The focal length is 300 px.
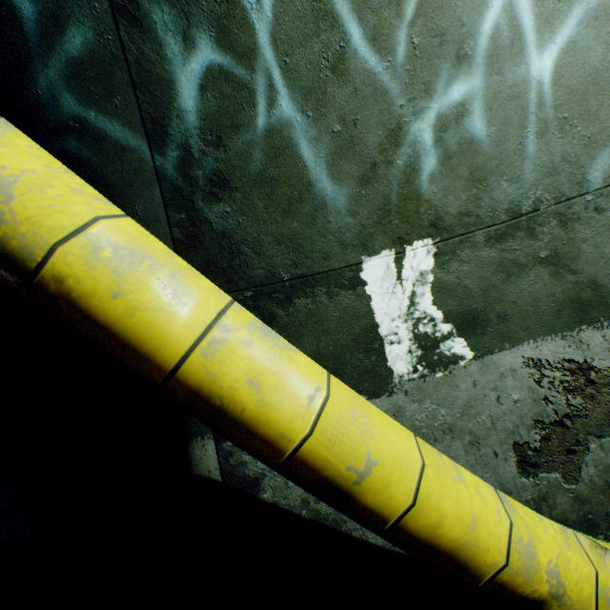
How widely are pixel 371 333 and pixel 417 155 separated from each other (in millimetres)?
1338

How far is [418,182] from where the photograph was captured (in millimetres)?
2275

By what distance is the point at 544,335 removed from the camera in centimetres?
222

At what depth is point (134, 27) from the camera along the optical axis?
159cm

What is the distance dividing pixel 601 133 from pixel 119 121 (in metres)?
3.15

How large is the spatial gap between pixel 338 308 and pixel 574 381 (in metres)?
1.72

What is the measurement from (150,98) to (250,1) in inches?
30.0

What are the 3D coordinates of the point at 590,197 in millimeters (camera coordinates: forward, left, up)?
(2191, -2051, 770)

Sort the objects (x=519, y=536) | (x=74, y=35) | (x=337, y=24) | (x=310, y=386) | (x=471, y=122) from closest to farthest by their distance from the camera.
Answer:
1. (x=310, y=386)
2. (x=519, y=536)
3. (x=74, y=35)
4. (x=337, y=24)
5. (x=471, y=122)

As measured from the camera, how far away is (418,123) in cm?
215

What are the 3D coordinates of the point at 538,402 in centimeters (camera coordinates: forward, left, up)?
(214, -164, -69)

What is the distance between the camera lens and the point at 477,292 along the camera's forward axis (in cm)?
230

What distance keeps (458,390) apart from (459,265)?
36.6 inches

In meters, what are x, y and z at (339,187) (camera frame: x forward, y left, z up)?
(2.22, -0.25, 0.86)

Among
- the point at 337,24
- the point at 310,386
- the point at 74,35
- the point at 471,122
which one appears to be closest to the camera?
the point at 310,386

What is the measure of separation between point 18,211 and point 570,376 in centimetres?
308

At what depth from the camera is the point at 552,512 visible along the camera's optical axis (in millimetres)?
2010

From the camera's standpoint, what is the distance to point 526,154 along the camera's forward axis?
2209 mm

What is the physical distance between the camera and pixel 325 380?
1178mm

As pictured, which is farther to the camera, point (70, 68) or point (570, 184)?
point (570, 184)

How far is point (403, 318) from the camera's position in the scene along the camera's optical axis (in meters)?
2.29

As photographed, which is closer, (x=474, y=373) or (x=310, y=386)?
(x=310, y=386)

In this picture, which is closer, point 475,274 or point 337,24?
point 337,24
